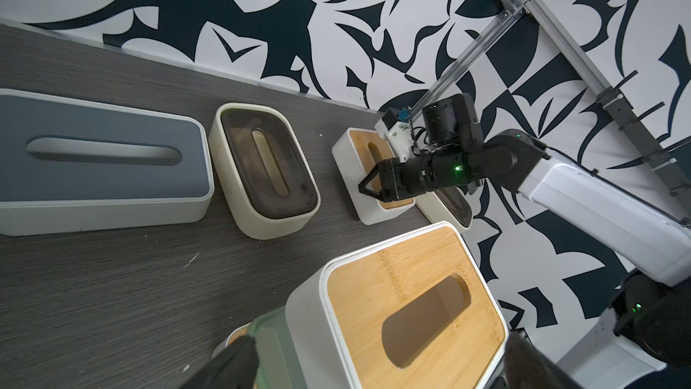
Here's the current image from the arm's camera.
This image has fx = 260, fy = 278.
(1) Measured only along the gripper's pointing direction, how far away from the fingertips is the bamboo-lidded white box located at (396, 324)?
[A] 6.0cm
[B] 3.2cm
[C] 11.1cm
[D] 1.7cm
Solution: A
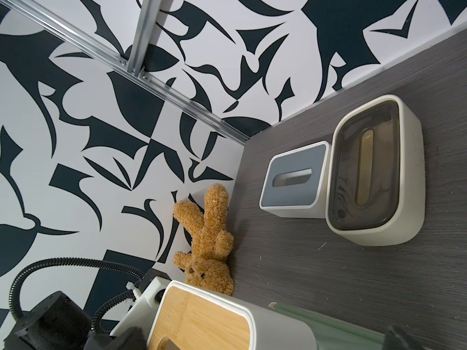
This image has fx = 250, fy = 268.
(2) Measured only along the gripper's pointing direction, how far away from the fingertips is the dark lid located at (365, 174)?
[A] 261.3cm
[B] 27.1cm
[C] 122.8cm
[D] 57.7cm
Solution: B
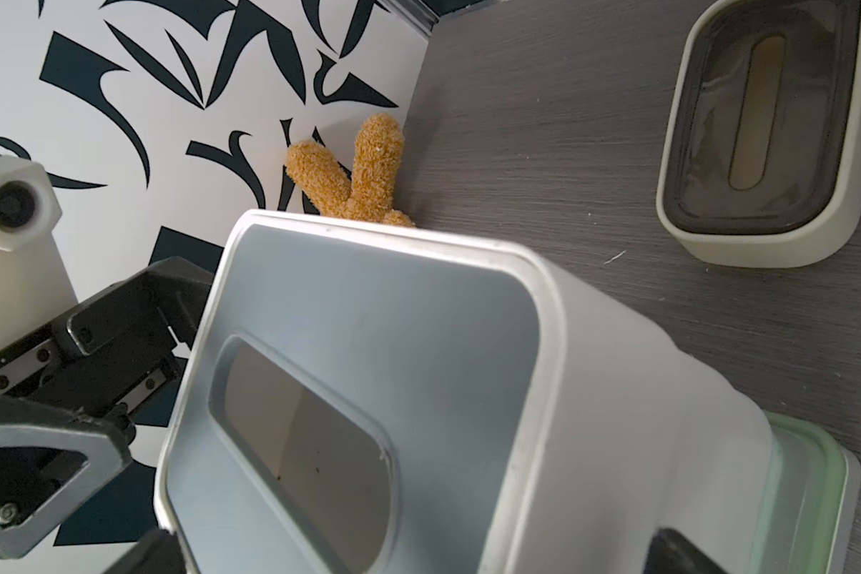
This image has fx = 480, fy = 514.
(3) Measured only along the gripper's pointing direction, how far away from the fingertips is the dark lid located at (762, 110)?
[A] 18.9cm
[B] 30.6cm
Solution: B
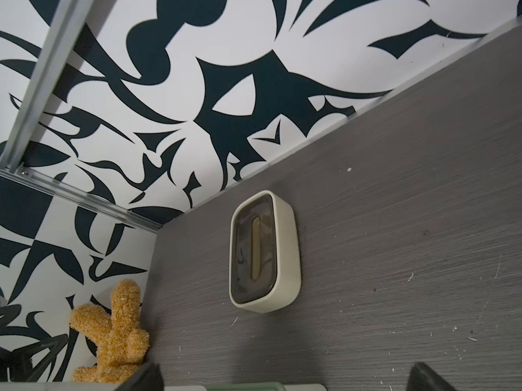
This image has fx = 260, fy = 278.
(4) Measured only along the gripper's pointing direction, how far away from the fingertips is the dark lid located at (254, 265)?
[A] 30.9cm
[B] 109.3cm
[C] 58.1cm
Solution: A
